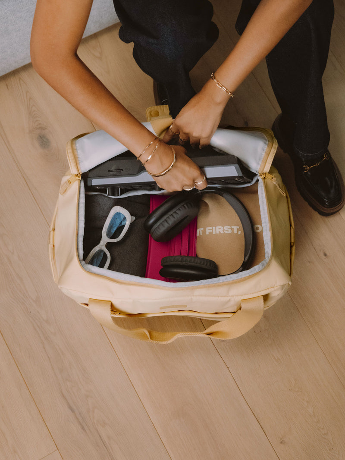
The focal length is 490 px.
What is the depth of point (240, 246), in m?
0.842
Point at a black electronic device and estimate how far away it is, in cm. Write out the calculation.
Position in the image: (139, 178)
Edge pixels: (87, 177), (251, 171)
Apparent size = √((251 - 87)² + (177 - 171)²) = 164 px
Physical size ≈ 28.5 cm
Depth = focal length · physical size / apparent size = 490 · 28.5 / 164 = 85.2 cm
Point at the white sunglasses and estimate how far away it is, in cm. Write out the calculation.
Position in the image: (110, 236)
Edge pixels: (94, 266), (124, 208)
Apparent size = √((124 - 94)² + (266 - 208)²) = 65 px
Physical size ≈ 11.7 cm
Depth = focal length · physical size / apparent size = 490 · 11.7 / 65 = 88.2 cm
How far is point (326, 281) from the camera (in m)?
0.980
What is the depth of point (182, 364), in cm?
96.1
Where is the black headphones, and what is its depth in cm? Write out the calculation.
Position in the image: (180, 219)
Edge pixels: (145, 229), (254, 238)
Apparent size = √((254 - 145)² + (238 - 229)²) = 109 px
Physical size ≈ 18.4 cm
Depth = focal length · physical size / apparent size = 490 · 18.4 / 109 = 82.7 cm
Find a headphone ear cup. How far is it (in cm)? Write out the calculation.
Position in the image: (188, 268)
Edge pixels: (162, 267), (217, 269)
Apparent size = √((217 - 162)² + (269 - 267)²) = 55 px
Physical size ≈ 9.2 cm
Depth = focal length · physical size / apparent size = 490 · 9.2 / 55 = 82.0 cm
